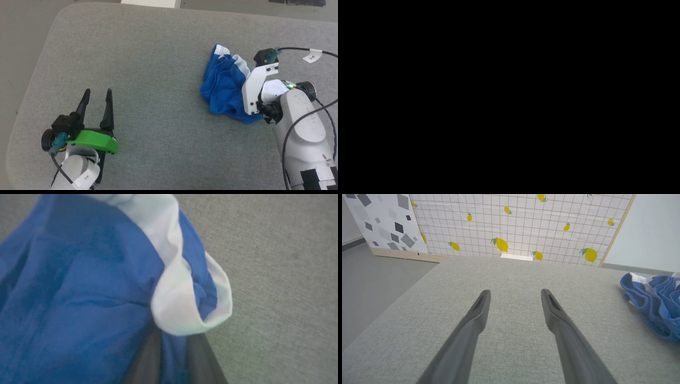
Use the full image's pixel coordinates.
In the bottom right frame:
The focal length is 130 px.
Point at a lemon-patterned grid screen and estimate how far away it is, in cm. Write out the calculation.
Pixel: (514, 225)
Opposite edges: (419, 230), (618, 230)
Apparent span = 618 − 419 = 199 px
Real span ≈ 129.1 cm
Depth = focal length × real span / apparent span = 130 × 129.1 / 199 = 84.3 cm
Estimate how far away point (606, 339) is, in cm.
18.8
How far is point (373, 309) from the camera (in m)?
0.693
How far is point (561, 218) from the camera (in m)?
0.748
